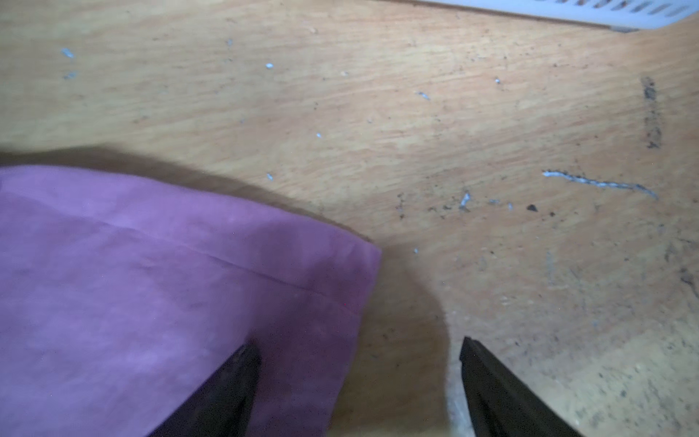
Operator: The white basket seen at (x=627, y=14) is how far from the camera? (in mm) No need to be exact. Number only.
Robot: 132
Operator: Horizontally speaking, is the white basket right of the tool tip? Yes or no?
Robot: yes
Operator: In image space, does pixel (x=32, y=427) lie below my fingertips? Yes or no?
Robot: yes
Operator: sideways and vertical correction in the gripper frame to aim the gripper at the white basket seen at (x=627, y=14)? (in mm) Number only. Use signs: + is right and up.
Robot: 148, 121
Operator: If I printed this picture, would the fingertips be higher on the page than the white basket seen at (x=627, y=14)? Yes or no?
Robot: no
